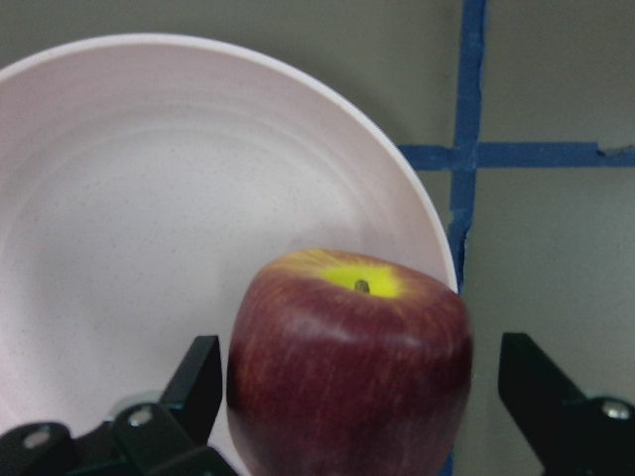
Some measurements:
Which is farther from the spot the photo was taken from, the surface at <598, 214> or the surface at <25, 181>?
the surface at <598, 214>

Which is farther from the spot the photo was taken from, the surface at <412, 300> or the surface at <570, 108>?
the surface at <570, 108>

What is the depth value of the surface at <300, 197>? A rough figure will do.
approx. 7in

